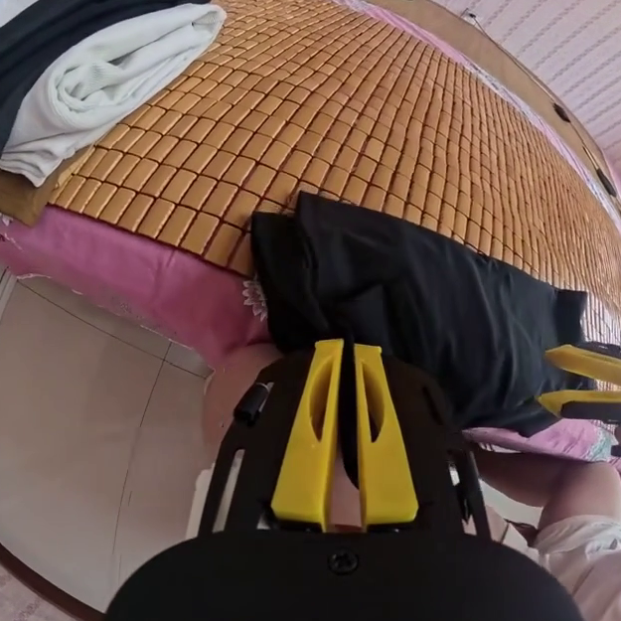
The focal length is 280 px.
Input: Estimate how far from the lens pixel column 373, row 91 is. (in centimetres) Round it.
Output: 39 centimetres
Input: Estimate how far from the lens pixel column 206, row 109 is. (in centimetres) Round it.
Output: 30 centimetres
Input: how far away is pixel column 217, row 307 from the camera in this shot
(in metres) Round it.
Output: 0.26 metres
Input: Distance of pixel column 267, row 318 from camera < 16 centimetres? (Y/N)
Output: N
